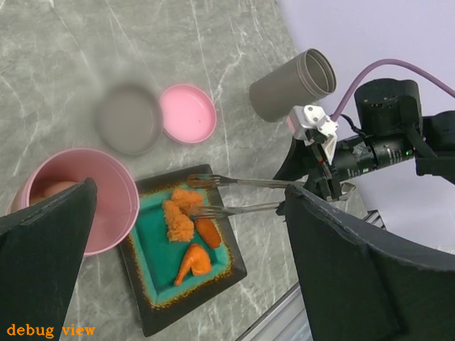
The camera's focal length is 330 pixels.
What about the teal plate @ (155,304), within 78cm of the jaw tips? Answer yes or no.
Yes.
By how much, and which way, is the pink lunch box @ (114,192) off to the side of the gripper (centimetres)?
Left 9.5cm.
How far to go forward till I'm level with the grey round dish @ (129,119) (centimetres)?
Around 29.4cm.
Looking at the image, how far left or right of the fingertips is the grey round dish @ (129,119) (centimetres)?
Left 11.5cm.
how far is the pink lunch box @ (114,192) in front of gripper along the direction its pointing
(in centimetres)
Around 11.7cm.
